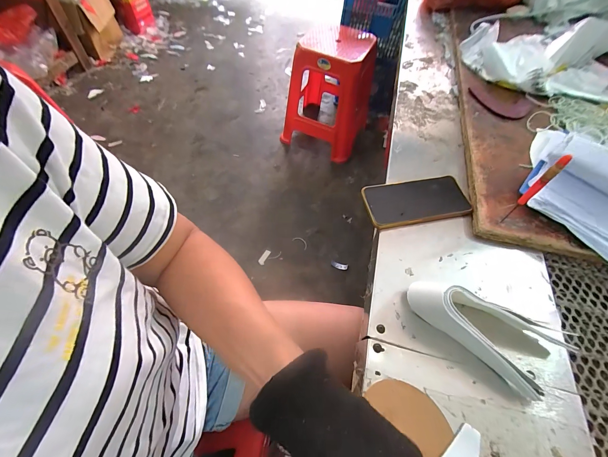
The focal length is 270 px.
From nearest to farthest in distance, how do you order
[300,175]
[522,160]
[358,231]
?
[522,160] < [358,231] < [300,175]

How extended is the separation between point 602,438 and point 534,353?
0.318 feet

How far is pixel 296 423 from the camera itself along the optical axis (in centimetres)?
15.7

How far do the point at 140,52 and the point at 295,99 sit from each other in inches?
57.09

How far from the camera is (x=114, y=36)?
1.987 m

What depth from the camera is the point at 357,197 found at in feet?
4.293

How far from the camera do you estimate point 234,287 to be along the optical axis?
249 millimetres

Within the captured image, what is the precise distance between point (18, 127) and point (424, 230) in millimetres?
431

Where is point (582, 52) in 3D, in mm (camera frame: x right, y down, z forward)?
(622, -392, 610)

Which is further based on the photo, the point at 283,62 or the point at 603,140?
the point at 283,62

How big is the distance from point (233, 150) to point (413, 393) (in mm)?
1432

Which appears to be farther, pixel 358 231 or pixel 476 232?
pixel 358 231

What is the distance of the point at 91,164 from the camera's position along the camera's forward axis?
0.184 meters

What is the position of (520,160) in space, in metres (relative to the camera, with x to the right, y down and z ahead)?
(0.371, -0.116, 0.470)

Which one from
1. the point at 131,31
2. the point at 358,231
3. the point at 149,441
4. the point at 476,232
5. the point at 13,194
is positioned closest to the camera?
the point at 13,194

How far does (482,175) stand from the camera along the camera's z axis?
445 mm

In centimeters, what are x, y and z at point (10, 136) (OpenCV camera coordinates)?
(-14.8, -4.6, 13.8)

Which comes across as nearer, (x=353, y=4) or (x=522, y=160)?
(x=522, y=160)

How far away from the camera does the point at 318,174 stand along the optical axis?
139.9 centimetres

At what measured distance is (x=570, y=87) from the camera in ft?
1.910

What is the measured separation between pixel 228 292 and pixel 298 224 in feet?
3.397

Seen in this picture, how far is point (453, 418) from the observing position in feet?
0.941

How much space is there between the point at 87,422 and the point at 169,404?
0.133 metres
